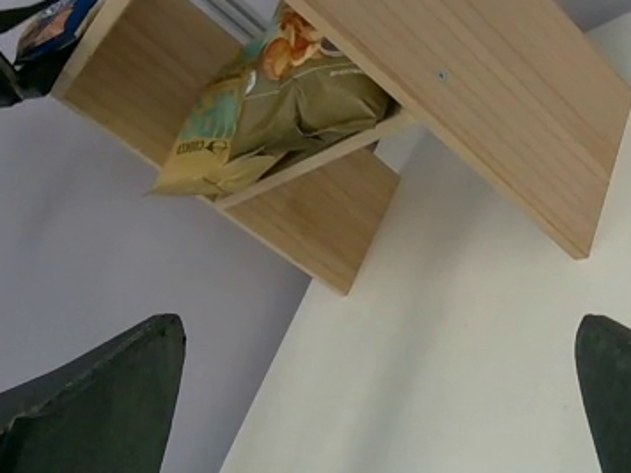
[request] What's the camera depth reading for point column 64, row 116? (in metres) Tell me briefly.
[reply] 0.93 m from the camera.
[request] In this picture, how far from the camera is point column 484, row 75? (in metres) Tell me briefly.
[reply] That's 0.55 m.
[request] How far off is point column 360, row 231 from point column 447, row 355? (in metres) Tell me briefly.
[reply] It comes to 0.30 m.
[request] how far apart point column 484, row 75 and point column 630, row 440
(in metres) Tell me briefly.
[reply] I'd say 0.48 m.
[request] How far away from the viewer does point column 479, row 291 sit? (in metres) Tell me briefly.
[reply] Somewhere near 0.69 m.
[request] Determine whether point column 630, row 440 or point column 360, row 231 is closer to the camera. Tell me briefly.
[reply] The nearer one is point column 630, row 440.
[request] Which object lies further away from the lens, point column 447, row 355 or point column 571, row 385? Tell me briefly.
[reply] My answer is point column 447, row 355.
